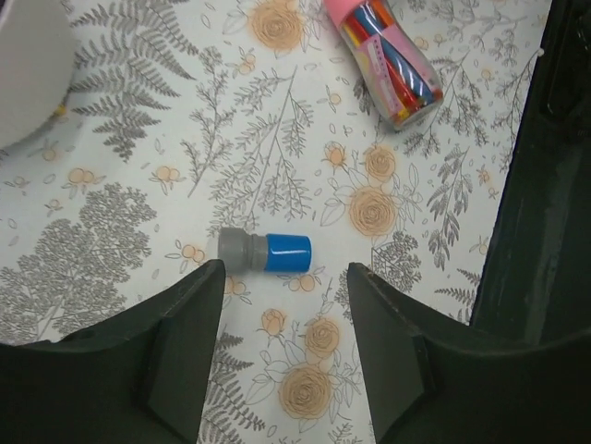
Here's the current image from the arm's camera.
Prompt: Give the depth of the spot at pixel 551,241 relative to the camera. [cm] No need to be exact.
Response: 32

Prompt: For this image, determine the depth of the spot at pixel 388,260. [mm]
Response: 290

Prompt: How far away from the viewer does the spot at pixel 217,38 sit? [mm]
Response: 287

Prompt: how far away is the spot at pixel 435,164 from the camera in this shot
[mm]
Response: 308

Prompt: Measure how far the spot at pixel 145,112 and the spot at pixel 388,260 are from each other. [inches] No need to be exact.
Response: 9

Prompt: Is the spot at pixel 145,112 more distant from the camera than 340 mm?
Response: Nope.

